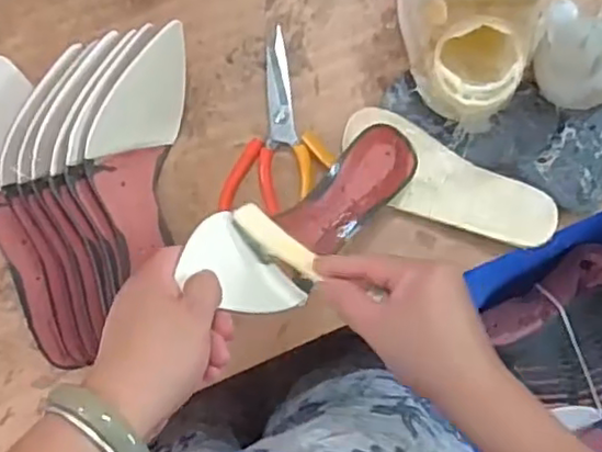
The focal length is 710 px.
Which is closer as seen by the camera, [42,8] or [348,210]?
[348,210]

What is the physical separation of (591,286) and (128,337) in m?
0.55

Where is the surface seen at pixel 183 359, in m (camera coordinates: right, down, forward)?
(-0.062, 0.071, 0.373)

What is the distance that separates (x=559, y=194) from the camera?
57.8 centimetres

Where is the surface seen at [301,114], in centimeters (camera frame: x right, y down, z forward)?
(0.0, -9.4, 59.8)

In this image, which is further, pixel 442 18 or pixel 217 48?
pixel 217 48

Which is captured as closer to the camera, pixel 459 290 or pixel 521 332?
pixel 459 290

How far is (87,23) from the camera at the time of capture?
0.60 metres

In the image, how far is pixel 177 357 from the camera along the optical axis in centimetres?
36.9

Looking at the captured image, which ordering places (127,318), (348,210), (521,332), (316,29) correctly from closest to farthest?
(127,318), (348,210), (316,29), (521,332)

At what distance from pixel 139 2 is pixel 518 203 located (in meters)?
0.36

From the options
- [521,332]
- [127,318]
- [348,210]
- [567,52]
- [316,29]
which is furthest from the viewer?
[521,332]

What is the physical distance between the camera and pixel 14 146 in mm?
540

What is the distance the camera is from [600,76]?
1.777 ft

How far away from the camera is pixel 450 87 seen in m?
0.55

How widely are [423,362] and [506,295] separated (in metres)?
0.41

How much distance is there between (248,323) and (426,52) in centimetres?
26.3

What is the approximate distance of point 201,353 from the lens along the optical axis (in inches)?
15.20

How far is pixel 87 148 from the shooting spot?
54.1cm

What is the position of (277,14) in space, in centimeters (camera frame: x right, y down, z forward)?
(-2.0, -18.0, 60.0)

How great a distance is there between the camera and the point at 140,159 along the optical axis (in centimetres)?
58.4

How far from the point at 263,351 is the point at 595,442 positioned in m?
0.46

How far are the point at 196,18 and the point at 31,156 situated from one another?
18.3 cm
